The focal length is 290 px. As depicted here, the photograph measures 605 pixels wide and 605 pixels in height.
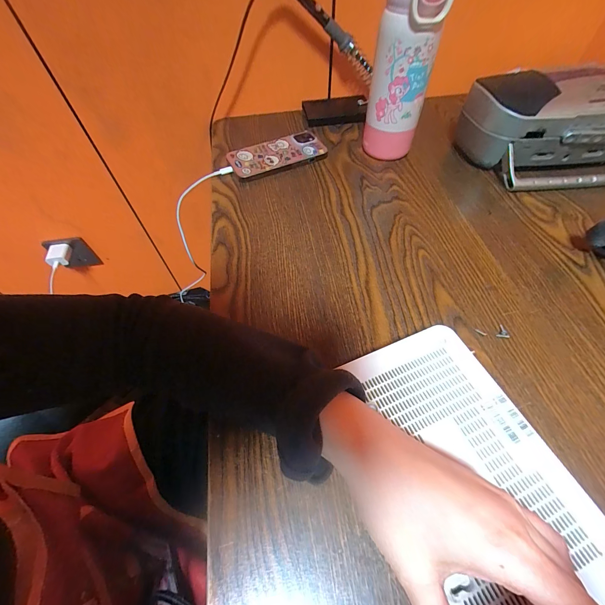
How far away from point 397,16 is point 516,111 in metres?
0.18

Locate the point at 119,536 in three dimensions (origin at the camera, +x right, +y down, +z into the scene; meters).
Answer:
(-0.193, 0.247, 0.309)

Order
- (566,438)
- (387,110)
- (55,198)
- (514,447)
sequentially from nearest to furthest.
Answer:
(514,447), (566,438), (387,110), (55,198)

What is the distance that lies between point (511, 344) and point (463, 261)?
3.95 inches

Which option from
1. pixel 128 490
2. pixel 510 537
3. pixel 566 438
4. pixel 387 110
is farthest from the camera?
pixel 387 110

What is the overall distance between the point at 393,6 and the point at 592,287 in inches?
13.70

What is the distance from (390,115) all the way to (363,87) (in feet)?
0.56

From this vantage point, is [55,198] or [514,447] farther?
[55,198]

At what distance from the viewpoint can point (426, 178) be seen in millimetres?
410

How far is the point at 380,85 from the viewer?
0.35m

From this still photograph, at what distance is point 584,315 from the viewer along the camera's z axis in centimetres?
28.6

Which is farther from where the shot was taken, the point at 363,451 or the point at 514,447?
the point at 514,447

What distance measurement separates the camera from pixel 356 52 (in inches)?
16.22

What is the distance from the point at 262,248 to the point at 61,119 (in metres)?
0.53

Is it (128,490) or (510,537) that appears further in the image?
(128,490)

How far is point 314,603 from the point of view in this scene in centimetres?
18.3

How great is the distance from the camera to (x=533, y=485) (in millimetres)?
188

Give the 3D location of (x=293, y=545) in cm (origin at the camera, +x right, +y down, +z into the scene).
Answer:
(-0.6, 16.4, 19.9)

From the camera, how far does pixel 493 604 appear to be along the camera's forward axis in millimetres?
159

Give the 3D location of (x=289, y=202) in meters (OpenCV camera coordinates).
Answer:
(-0.017, -0.134, 0.396)

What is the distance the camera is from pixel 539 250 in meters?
0.33

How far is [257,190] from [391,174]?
0.19 meters

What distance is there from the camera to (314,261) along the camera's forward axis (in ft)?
1.10
